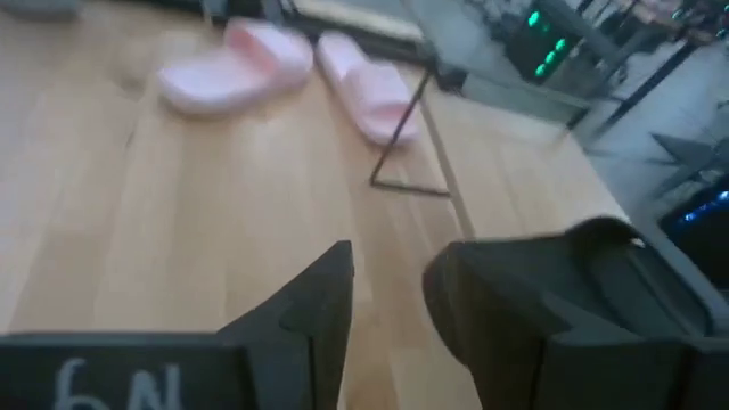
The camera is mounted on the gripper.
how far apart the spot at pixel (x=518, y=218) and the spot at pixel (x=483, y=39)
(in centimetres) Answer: 364.9 centimetres
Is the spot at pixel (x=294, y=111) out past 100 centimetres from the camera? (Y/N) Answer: N
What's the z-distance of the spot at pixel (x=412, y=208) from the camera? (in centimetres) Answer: 47.6 centimetres
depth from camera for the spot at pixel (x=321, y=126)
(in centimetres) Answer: 51.5 centimetres
